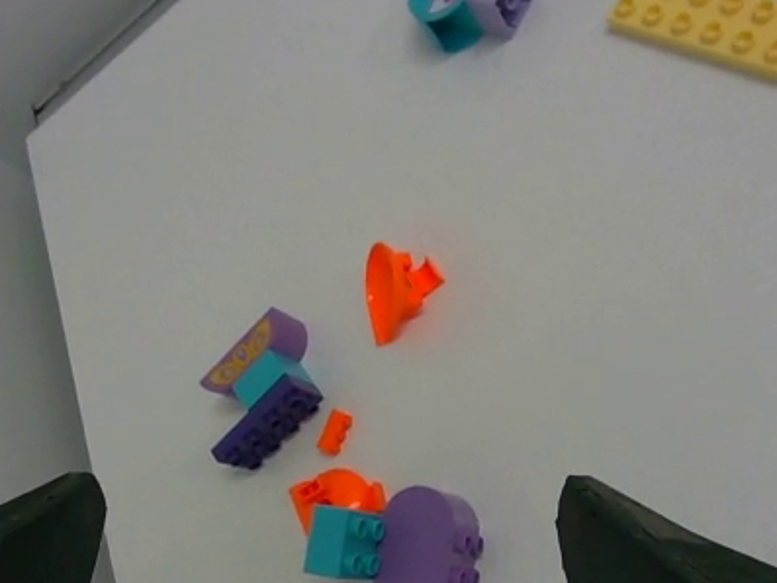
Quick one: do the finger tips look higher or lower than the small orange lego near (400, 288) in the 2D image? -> The finger tips are lower in the 2D image.
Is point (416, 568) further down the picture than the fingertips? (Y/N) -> Y.
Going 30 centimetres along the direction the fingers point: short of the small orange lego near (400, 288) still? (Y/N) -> N
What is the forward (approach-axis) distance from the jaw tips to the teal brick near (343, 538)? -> In the gripper's forward direction, the gap from the tips to the teal brick near (343, 538) measures 8.9 centimetres.
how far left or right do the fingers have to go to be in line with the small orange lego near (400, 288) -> The arm's lateral step to align the jaws with the small orange lego near (400, 288) is 3.0 centimetres right.
